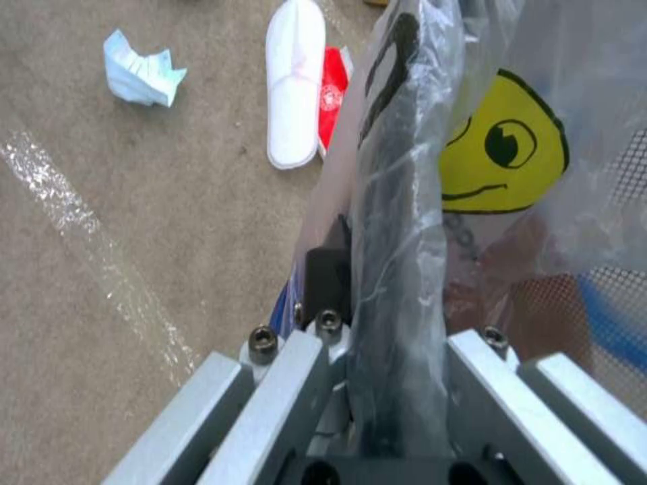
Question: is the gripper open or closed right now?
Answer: it's open, with a gap between the left and right jaws.

Question: How far away does the point at <515, 289> sit from the point where this was shot? (Unit: millimetres) Roughly is fine. Leave out the unit.
Answer: 208

Question: What's the length of the vector from the point at <68, 303> to the point at <515, 289>? (Unit: millimetres) Roughly is fine. Leave out the unit.
Answer: 490

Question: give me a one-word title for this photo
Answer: litter

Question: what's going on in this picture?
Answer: a gripper is up against a clear plastic bag with a yellow cartoon face on it, with a white slipper-shaped item, something red and white, and a crumpled pale blue piece lying on a brownish floor.

Question: Between the white slipper sole located at <293, 117> and the point at <602, 48>, what's the distance? (Unit: millimetres) Roughly is fine. Leave out the unit.
Answer: 473

Question: Depth to the white slipper sole located at <293, 117>, please. (Unit: millimetres) Roughly is fine. Leave out the unit.
Answer: 559

